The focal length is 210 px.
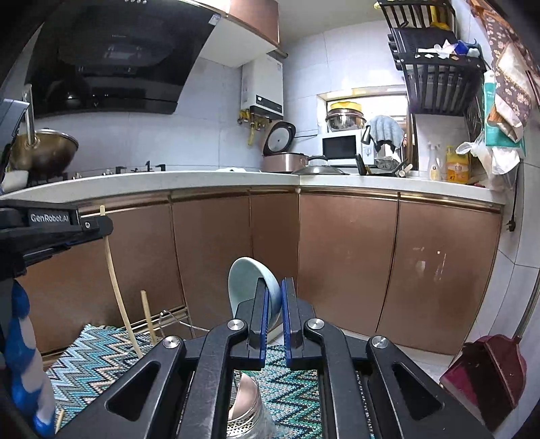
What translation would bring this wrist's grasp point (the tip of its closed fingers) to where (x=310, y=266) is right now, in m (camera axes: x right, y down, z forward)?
(0.167, 0.134, 0.841)

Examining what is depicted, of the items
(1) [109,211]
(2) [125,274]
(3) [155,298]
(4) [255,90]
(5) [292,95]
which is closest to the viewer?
(1) [109,211]

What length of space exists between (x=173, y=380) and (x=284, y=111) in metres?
1.780

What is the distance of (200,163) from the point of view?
3.705 feet

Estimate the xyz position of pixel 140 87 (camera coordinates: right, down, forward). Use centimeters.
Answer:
(-62.7, -66.5, 64.6)

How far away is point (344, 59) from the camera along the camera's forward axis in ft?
3.681

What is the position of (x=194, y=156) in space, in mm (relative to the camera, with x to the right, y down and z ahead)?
(-462, -424, 1090)

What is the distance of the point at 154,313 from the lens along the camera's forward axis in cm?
47.4

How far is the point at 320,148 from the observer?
1.408 metres

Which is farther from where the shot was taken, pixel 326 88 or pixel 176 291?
pixel 326 88

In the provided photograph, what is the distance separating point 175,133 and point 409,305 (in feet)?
4.641

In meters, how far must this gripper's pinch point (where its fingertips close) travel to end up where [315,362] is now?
0.066

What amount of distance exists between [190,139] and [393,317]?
1.374 metres

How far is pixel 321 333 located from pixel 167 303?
56.5 centimetres

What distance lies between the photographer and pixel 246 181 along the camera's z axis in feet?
2.216

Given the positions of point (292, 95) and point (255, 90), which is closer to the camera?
point (255, 90)

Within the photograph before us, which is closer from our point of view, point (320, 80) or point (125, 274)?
point (125, 274)

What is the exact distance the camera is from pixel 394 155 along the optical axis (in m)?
1.043

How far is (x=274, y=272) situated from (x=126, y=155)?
2.986 feet

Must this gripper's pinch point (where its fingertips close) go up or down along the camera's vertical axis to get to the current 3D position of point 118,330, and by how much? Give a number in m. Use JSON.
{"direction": "down", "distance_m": 0.191}

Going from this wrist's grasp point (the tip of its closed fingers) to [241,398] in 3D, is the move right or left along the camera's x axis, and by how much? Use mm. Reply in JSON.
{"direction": "left", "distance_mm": 28}

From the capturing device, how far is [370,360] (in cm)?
5.7

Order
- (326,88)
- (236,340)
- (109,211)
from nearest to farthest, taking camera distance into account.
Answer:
1. (236,340)
2. (109,211)
3. (326,88)

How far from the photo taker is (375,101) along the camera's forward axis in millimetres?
1159

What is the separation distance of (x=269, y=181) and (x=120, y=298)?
2.227 feet

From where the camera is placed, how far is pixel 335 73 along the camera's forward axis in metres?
1.199

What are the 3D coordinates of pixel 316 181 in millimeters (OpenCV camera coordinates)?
(179, -209, 872)
